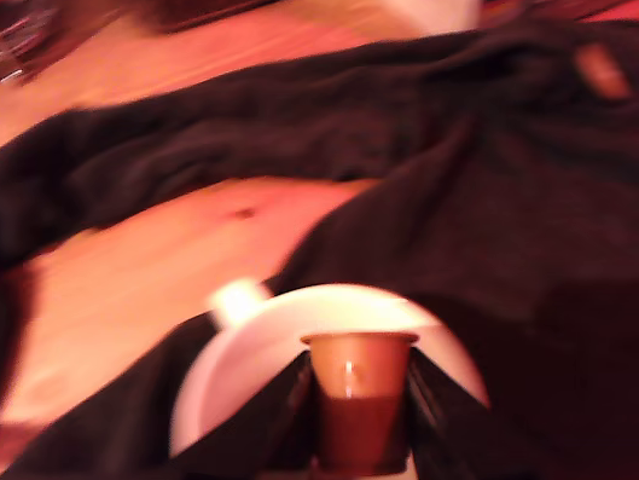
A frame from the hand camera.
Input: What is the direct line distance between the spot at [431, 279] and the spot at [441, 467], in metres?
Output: 0.169 metres
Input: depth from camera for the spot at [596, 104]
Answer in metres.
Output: 0.281 metres
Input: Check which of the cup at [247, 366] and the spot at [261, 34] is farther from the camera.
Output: the spot at [261, 34]
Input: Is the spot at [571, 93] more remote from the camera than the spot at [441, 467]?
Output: yes
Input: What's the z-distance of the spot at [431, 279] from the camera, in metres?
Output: 0.254 metres
